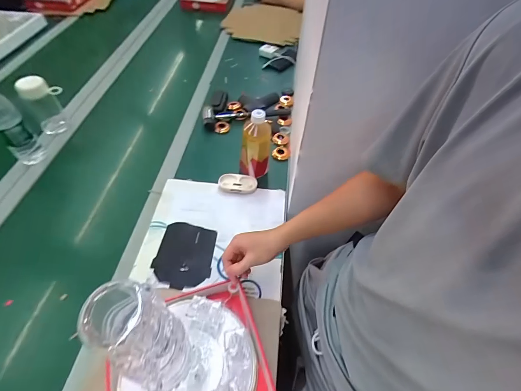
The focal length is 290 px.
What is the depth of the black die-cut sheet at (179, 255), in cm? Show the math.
Endpoints: (191, 224), (174, 288)
Actual size: about 14.4 cm
Size in pixels = sqrt((191 - 174)^2 + (288 - 224)^2) = 66 px
Distance from the camera = focal length * actual size / size in pixels = 290 * 14.4 / 66 = 63.3 cm
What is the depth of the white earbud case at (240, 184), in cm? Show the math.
Endpoints: (217, 182), (257, 186)
Actual size: about 10.1 cm
Size in pixels = sqrt((257 - 217)^2 + (186 - 182)^2) = 40 px
Distance from the camera = focal length * actual size / size in pixels = 290 * 10.1 / 40 = 73.2 cm
